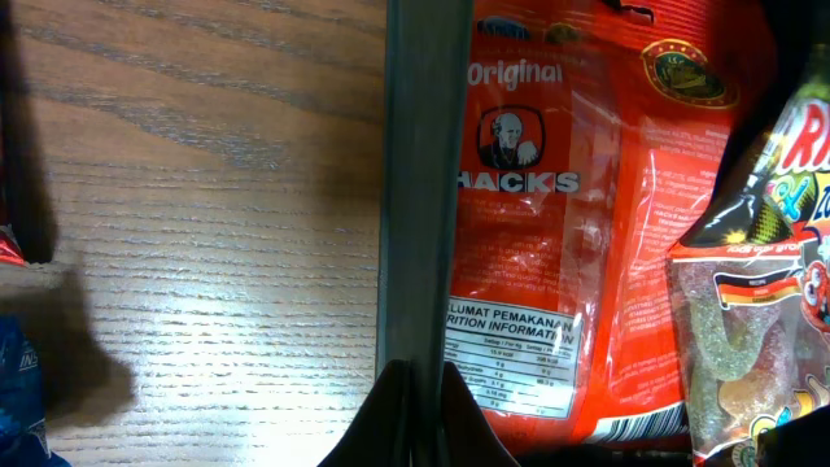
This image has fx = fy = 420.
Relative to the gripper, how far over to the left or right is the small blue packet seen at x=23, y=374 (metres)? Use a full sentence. To line the gripper up with the small blue packet seen at x=23, y=374, it needs to move 0.106 m left.
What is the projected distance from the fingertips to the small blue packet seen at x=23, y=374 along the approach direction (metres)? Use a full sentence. The gripper's remaining advance to be level with the small blue packet seen at x=23, y=374 is 0.014 m.
